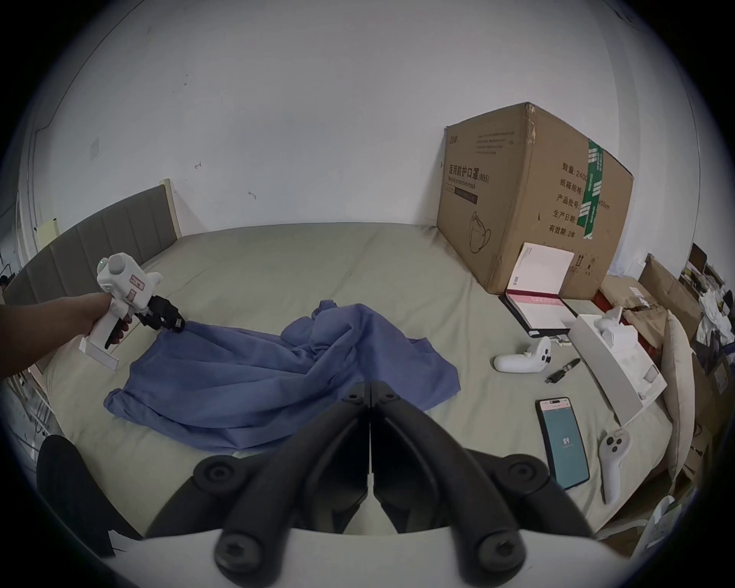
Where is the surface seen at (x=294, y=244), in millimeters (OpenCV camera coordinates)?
(-270, -186, 759)

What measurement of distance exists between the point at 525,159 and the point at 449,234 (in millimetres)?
504

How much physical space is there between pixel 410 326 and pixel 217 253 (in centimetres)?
76.6

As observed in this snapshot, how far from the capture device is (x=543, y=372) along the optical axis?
0.303 m

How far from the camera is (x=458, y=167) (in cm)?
68.8

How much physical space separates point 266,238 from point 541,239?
3.114 feet

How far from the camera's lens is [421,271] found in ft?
1.954

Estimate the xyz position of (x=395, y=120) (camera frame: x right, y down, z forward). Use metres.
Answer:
(0.120, -0.754, 0.740)

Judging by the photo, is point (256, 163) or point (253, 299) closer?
point (253, 299)

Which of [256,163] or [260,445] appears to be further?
[256,163]

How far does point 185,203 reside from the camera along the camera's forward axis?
35.53 inches

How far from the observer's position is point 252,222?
0.996 m

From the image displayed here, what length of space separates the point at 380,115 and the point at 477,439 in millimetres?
1092

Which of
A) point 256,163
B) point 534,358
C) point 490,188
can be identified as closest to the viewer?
point 534,358

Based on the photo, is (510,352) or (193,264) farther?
(193,264)

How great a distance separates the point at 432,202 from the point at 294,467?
3.552 feet

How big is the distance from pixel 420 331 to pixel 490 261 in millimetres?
306

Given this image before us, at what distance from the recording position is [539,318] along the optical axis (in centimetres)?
41.6

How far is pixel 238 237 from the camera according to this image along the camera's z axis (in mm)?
852

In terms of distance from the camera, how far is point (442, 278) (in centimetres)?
57.0

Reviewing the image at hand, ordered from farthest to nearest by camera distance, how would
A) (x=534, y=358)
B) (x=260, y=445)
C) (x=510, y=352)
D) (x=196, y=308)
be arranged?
(x=196, y=308)
(x=510, y=352)
(x=534, y=358)
(x=260, y=445)

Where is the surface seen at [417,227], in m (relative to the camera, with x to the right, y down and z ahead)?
(0.238, -0.318, 0.980)

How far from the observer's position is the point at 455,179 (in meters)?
0.736
